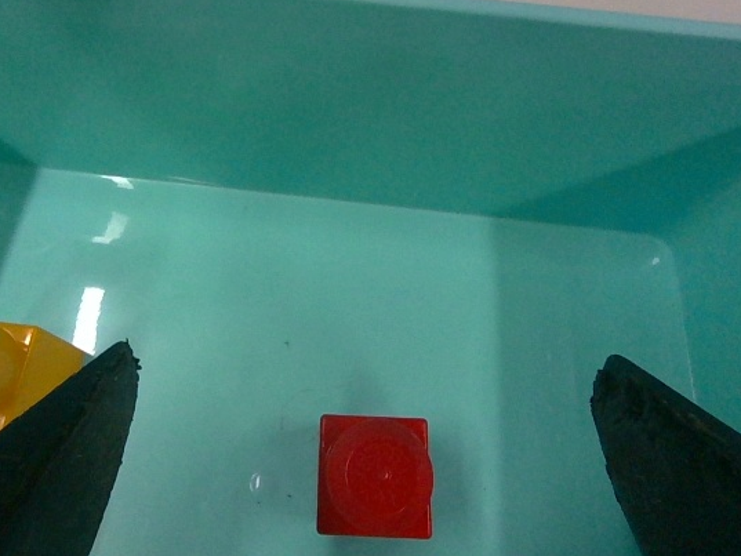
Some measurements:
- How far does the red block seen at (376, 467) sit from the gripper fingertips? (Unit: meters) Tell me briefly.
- Roughly 0.050 m.
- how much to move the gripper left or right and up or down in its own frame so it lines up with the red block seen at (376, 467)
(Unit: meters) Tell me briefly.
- You'd move 0.006 m to the right and 0.047 m down.
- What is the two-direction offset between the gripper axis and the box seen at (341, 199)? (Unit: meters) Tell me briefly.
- Go 0.001 m to the right and 0.030 m down.
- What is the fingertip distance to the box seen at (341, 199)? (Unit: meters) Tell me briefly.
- Approximately 0.136 m.
